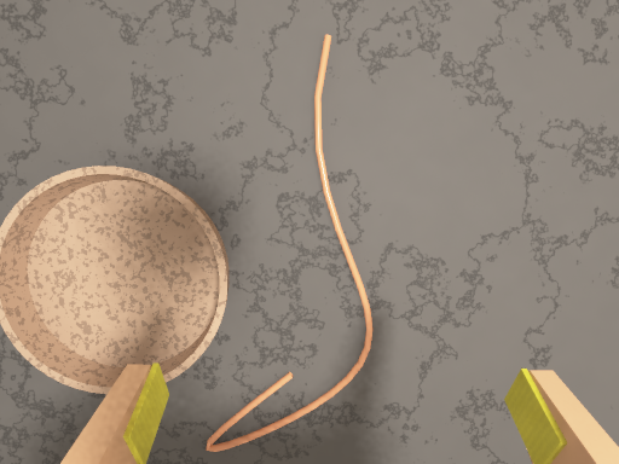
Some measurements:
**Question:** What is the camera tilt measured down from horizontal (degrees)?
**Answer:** 84

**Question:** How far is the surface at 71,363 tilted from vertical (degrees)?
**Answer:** 8

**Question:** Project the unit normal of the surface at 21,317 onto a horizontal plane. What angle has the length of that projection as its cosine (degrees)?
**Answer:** 7

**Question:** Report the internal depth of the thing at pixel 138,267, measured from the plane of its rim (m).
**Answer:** 0.019

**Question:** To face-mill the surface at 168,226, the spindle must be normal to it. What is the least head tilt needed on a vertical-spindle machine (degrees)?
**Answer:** 0

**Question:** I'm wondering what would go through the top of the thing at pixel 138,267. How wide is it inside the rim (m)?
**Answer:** 0.118

